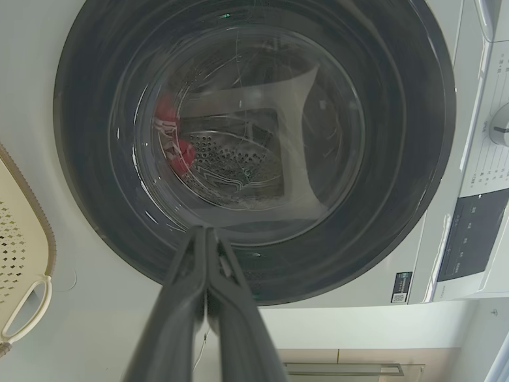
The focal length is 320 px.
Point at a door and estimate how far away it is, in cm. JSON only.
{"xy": [93, 169], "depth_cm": 38.1}
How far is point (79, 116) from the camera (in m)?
0.348
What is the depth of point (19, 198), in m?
0.421
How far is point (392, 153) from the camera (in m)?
0.341
